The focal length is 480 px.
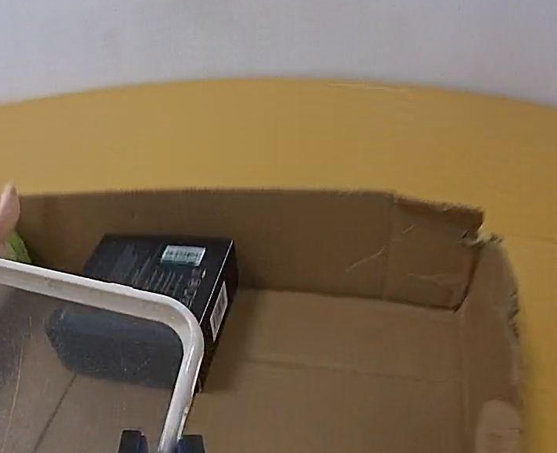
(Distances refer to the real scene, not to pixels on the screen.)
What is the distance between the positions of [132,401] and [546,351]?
30.2cm

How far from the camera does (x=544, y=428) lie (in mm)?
257

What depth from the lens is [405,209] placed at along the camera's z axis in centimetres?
30.9

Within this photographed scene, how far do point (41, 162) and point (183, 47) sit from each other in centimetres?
32.1

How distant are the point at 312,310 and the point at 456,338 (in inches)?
4.07

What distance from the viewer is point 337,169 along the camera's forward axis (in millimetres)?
508

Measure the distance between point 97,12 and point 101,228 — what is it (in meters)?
0.555

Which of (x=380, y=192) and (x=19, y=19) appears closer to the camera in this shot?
(x=380, y=192)

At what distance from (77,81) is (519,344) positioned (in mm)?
829

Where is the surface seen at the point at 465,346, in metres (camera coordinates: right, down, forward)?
(0.127, 0.072, 0.295)

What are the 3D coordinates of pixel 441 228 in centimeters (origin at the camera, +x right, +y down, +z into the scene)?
(10.9, -0.2, 30.7)

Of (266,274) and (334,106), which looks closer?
(266,274)

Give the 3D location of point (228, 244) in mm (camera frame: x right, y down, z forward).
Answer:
(-34, 12, 324)

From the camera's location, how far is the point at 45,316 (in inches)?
5.77

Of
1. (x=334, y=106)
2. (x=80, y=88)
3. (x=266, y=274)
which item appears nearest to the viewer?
(x=266, y=274)

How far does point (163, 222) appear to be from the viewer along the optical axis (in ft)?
1.109

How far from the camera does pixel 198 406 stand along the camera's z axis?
0.269 m

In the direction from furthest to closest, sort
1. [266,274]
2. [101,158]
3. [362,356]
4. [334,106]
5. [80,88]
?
[80,88], [334,106], [101,158], [266,274], [362,356]

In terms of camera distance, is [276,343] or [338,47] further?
[338,47]

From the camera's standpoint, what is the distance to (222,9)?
712 mm

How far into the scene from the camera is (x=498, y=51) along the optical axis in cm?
68.3

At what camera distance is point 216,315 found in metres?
0.298

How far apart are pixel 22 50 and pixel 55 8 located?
0.116 metres
